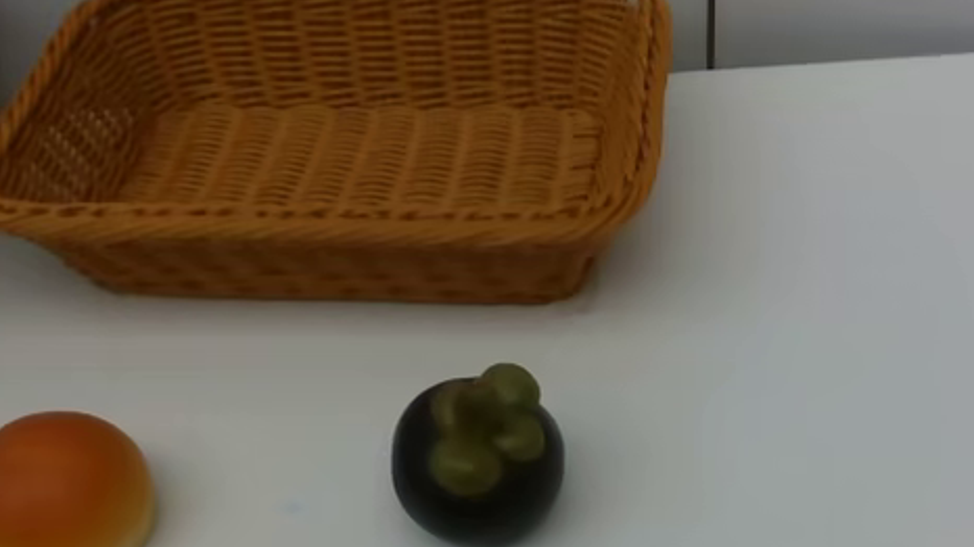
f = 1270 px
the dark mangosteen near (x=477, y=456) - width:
2.4 inches
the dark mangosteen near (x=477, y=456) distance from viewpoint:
17.1 inches
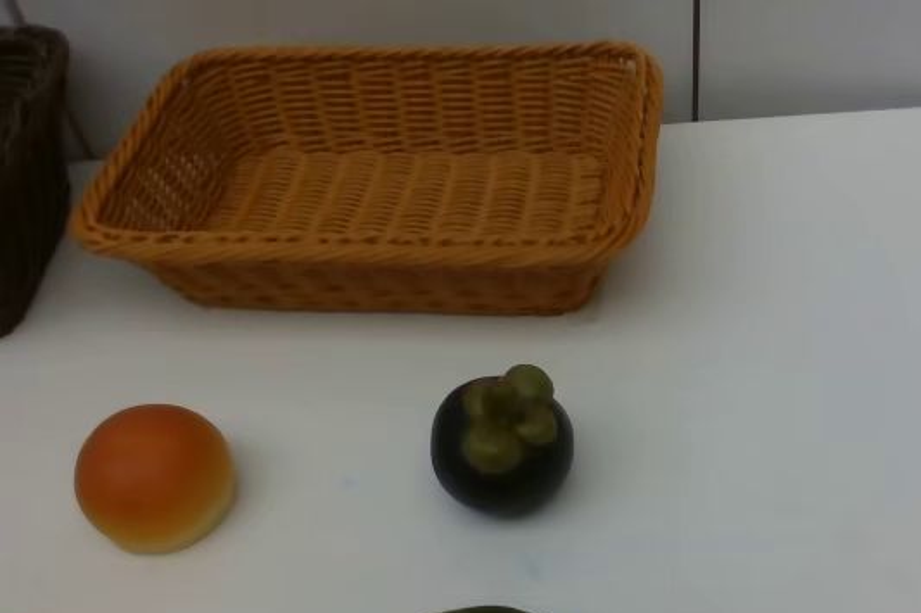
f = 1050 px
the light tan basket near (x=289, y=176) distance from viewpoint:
26.3 inches
